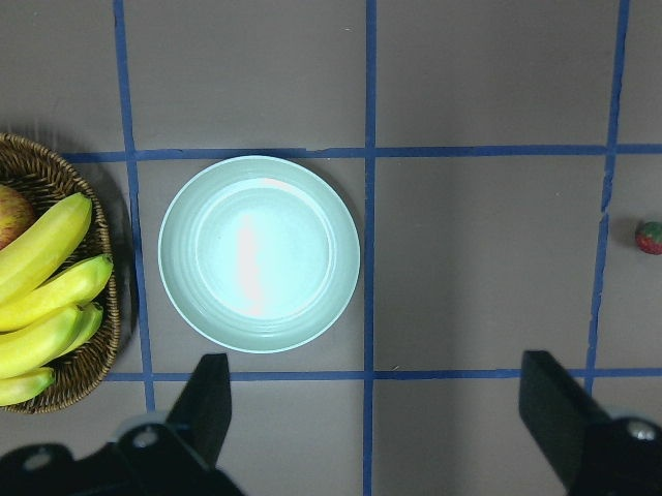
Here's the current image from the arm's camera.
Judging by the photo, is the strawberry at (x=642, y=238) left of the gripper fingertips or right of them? Right
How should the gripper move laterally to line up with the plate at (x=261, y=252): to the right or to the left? Left
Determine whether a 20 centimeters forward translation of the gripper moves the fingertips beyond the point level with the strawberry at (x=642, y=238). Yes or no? No
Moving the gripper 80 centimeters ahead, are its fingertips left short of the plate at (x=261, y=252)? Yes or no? No
